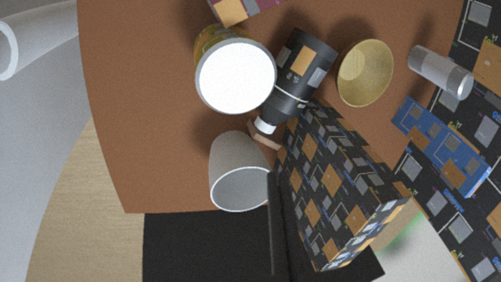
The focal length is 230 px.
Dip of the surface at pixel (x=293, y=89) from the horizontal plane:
18°
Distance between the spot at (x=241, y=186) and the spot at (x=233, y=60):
23.5cm
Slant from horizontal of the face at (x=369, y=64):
48°
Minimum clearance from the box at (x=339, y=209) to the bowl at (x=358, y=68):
1.9cm
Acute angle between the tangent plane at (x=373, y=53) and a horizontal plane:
52°
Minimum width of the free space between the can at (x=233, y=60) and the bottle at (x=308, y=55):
2.5cm
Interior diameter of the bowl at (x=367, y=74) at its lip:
10.6cm
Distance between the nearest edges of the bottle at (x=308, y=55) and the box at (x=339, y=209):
0.6cm
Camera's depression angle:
50°
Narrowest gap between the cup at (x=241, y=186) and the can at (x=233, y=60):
8.3cm
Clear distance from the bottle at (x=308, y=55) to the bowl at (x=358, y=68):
1.1cm
